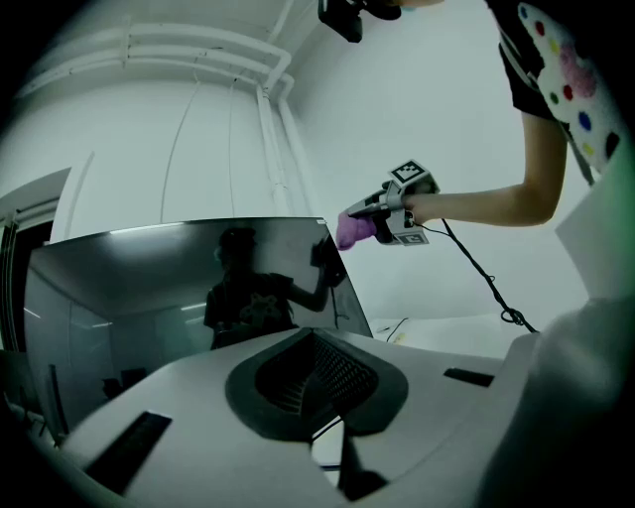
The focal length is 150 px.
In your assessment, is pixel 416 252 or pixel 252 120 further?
pixel 252 120

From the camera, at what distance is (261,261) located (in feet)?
0.772

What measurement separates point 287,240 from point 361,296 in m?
0.748

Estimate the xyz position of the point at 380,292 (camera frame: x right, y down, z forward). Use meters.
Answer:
(0.371, 0.220, 0.800)

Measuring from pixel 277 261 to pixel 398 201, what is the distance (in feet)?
0.795

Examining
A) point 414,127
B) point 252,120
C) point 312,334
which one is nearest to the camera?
point 312,334

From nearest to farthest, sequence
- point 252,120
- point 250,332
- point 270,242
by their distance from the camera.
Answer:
point 250,332 < point 270,242 < point 252,120

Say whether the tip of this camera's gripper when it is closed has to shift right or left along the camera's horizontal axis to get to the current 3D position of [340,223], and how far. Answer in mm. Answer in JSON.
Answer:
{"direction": "right", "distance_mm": 54}

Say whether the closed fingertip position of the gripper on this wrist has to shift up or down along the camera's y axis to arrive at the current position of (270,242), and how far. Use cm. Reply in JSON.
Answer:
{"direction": "up", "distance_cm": 7.3}

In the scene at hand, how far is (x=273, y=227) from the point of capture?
27.3 cm

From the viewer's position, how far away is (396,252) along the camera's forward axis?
738 mm

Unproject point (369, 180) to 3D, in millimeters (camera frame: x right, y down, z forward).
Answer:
(324, -441, 816)

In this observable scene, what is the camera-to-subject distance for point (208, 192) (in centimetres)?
57.2

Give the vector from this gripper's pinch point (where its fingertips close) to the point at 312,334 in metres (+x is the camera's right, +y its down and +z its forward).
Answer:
(-0.010, 0.004, -0.012)

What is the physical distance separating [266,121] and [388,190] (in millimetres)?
1048

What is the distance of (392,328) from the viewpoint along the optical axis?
2.070 ft

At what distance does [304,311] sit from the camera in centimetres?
23.7

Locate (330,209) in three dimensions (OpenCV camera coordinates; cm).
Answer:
(10.8, -30.6, 101.8)

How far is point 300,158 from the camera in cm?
88.7

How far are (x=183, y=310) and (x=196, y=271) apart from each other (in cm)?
5.6

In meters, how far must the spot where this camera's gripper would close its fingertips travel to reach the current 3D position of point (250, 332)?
0.134

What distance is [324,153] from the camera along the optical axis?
3.388ft

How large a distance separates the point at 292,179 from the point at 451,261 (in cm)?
99.3

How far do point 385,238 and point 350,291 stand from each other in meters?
0.141

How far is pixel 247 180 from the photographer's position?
2.314ft

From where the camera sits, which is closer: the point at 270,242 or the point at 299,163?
the point at 270,242

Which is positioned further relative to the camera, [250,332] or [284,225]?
[284,225]
